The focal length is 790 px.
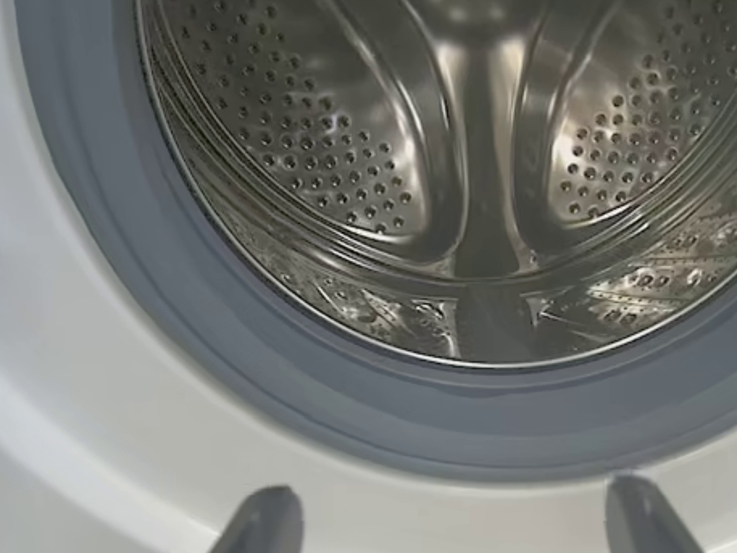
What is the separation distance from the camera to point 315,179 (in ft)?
2.156

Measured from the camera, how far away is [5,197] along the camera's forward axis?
29.9 centimetres

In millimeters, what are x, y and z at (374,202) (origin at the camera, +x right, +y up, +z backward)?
(5, 57, -668)

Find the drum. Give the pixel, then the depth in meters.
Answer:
(492, 89), 0.624 meters

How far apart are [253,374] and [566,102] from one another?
39.4 cm

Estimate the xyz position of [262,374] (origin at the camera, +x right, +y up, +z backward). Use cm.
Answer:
(-4.4, -4.1, -33.2)

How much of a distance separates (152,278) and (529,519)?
0.200 m

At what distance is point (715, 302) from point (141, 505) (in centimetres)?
27.6

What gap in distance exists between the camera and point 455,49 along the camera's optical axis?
0.613 meters

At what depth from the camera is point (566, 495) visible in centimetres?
35.8

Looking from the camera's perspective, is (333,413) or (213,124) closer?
(333,413)

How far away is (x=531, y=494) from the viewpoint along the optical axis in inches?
14.11

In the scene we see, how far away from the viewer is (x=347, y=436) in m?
0.345

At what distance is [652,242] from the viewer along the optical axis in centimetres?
65.0

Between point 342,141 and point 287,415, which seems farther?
point 342,141

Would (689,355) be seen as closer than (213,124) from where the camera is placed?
Yes

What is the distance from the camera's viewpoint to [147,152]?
0.299 meters

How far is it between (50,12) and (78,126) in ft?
0.115

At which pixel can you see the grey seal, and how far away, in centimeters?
[476, 428], 35.1 centimeters
